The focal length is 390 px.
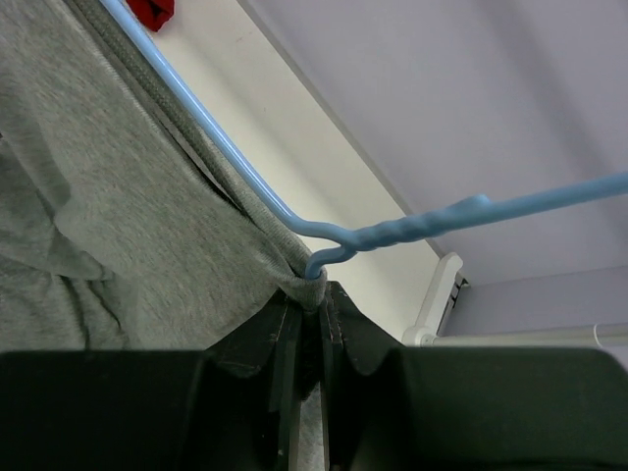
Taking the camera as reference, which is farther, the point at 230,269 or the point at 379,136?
the point at 379,136

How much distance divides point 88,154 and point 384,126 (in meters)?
0.51

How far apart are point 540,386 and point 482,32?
1.685ft

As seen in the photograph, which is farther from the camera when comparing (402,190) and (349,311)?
(402,190)

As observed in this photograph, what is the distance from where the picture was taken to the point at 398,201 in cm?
65.3

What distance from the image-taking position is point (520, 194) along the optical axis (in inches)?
22.06

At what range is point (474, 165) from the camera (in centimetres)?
56.4

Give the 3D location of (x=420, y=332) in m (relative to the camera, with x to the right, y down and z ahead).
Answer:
(0.163, 0.146, 0.573)

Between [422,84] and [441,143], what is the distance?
9.3cm

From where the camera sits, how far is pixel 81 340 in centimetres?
34.0

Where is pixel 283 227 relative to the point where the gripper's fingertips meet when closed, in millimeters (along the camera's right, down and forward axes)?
(-8, -23, -41)

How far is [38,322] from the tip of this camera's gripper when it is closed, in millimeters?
296

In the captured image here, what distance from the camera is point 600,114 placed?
0.44 m

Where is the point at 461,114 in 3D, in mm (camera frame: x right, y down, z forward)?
(205, -162, 521)

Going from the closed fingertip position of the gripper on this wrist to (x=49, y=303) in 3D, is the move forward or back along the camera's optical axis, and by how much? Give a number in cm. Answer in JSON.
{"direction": "forward", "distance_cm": 18.2}

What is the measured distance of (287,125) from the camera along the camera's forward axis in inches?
21.19

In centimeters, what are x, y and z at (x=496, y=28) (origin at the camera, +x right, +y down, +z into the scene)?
(21.1, -23.3, 43.4)

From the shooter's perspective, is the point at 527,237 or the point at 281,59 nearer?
the point at 281,59

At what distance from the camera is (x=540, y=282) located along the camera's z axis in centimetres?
63.8

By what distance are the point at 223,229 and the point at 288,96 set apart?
0.47 meters

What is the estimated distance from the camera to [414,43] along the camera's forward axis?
488 mm

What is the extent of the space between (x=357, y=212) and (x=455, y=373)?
1.829ft

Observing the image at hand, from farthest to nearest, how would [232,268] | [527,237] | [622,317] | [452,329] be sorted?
[452,329]
[527,237]
[622,317]
[232,268]

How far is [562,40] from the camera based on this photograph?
41.3 centimetres

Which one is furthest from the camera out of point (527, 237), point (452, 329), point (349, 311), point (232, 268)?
point (452, 329)

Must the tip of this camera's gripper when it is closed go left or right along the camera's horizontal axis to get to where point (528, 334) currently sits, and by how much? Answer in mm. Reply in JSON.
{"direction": "right", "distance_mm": 255}

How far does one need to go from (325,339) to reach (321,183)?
0.48m
